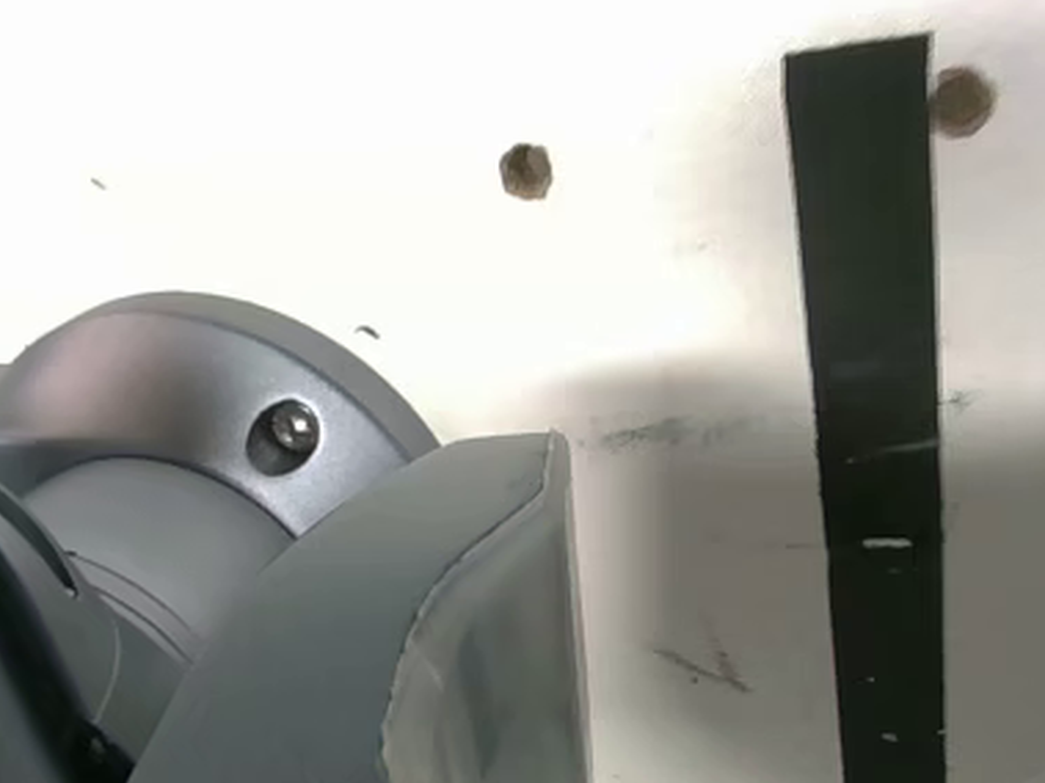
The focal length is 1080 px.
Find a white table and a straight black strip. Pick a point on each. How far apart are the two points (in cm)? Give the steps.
White table: at (232, 51), depth ≈ 16.9 cm
Straight black strip: at (872, 431), depth ≈ 17.8 cm
Offset across the image ≈ 11.9 cm
Depth offset = 17.8 − 16.9 = 0.9 cm
Straight-line distance = √(offset across the image² + depth offset²) = √(11.9² + 0.9²) = 11.9 cm
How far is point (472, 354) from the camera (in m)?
0.187
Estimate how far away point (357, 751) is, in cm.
7.7
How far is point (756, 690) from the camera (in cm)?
21.1
